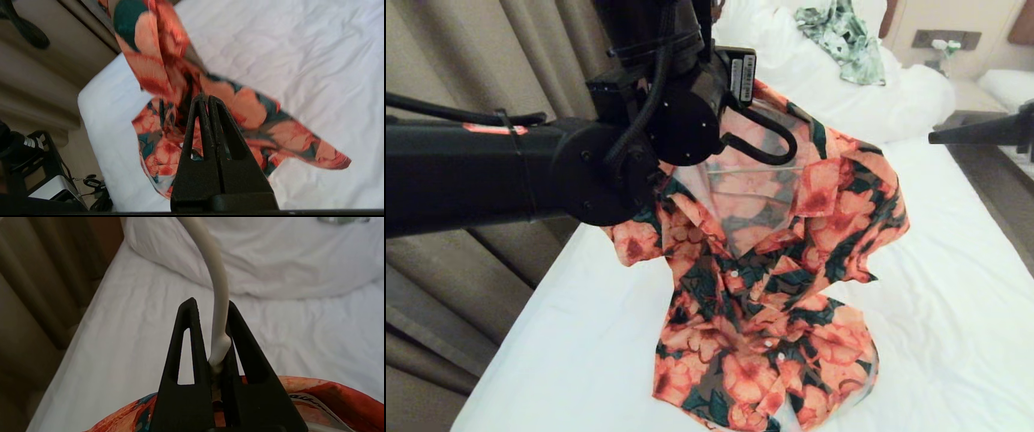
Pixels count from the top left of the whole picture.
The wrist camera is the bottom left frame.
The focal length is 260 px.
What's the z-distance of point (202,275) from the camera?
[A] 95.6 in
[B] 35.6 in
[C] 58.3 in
[B]
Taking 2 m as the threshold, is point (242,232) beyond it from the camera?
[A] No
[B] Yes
[A]
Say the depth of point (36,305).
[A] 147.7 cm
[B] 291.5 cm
[A]
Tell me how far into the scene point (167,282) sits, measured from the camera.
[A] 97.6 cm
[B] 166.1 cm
[A]
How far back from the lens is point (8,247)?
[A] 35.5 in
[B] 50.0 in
[B]
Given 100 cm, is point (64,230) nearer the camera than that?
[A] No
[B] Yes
[A]
